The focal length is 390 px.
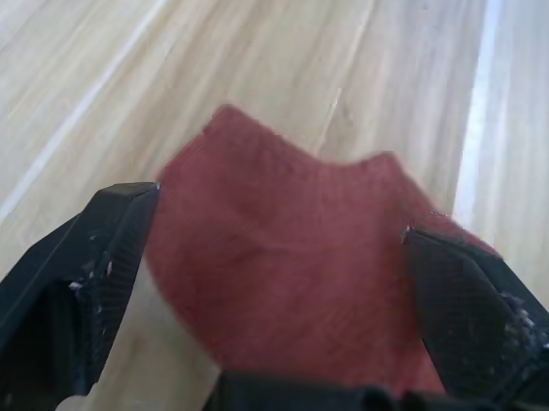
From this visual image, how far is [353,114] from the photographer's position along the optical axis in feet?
0.486

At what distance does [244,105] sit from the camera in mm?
142

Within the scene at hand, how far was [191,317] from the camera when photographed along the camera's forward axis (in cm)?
9.6

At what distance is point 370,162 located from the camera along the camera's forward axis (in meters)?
0.125

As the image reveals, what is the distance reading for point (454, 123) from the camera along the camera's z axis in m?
0.155

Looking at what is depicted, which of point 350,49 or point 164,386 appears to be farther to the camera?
point 350,49

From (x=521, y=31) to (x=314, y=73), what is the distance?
110mm

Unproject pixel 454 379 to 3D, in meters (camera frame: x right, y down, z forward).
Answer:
(0.036, 0.035, 0.080)

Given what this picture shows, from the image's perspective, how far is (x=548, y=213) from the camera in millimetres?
144

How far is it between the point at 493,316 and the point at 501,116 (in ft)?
0.394

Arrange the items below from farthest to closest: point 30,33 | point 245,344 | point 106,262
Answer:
point 30,33 → point 245,344 → point 106,262

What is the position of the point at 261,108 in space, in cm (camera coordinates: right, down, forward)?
(-0.5, -3.6, 14.3)

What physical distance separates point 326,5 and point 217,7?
0.161ft

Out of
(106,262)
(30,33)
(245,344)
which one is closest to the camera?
(106,262)

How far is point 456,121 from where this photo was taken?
15.5 centimetres

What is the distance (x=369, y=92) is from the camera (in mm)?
154

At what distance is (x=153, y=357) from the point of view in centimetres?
9.4

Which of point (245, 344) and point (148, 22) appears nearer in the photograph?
point (245, 344)

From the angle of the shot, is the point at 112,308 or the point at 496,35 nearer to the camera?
the point at 112,308

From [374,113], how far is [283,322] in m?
0.092

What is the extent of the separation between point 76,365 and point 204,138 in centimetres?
7.5

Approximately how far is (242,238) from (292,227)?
0.048ft

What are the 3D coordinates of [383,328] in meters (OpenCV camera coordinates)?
(0.027, 0.031, 0.099)
